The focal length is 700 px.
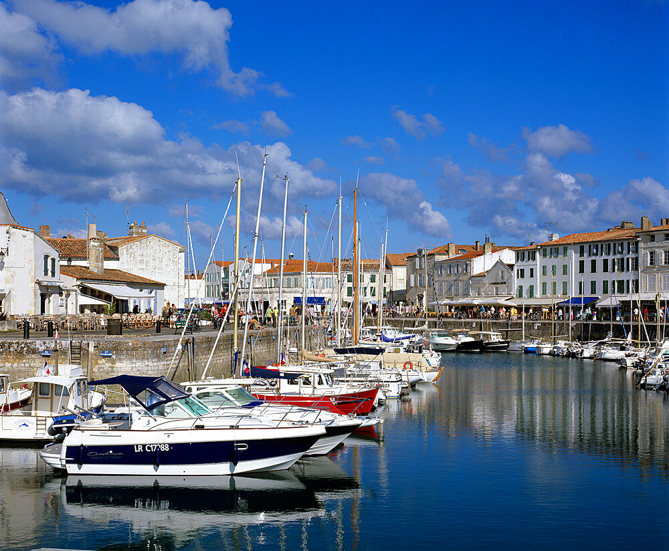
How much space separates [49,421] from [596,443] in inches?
826

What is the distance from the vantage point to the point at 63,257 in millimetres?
59125

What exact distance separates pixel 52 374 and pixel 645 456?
76.5 feet

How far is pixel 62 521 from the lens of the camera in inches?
719

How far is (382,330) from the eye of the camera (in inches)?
2785

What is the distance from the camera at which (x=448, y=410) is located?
3588cm

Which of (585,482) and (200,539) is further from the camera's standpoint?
(585,482)

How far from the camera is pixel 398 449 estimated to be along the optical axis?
2652 cm

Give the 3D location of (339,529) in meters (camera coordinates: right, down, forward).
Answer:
(0.13, 6.45, 17.89)

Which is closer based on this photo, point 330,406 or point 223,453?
point 223,453

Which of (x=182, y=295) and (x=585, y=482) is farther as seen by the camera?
(x=182, y=295)

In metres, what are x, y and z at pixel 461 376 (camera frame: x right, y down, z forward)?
(9.29, 7.43, 51.59)

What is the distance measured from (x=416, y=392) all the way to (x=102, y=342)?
18.7 meters

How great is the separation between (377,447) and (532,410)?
13075mm

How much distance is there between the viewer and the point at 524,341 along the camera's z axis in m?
78.6

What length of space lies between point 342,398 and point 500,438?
6.97m

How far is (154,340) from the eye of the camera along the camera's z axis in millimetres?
34938

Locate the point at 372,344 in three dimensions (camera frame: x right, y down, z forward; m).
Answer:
(2.96, 5.33, 54.16)

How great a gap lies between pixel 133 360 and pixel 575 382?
30.5 m

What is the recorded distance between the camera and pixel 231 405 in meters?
23.8

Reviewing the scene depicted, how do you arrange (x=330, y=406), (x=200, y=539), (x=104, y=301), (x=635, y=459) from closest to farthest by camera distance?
(x=200, y=539) < (x=635, y=459) < (x=330, y=406) < (x=104, y=301)

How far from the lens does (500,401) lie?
39.2 metres

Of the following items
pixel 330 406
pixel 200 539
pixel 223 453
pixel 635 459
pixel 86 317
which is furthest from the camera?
pixel 86 317
